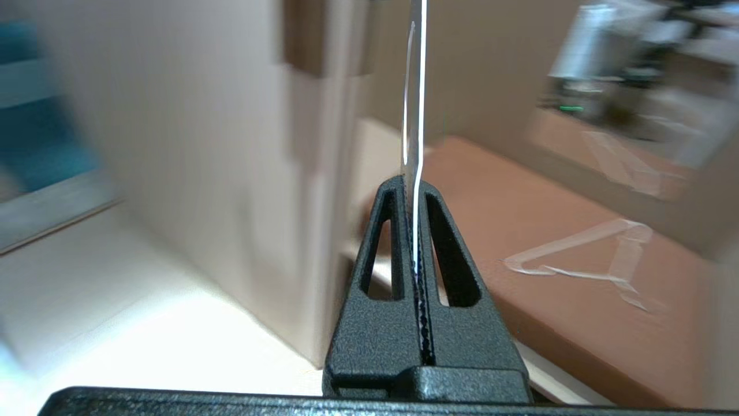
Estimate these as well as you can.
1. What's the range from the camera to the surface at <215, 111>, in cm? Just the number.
69.1
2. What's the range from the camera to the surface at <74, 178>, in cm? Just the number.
144.2
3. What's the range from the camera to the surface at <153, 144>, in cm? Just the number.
91.6
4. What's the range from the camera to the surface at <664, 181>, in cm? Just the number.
86.9
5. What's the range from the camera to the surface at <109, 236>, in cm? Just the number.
128.3
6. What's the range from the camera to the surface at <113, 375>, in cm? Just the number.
97.5
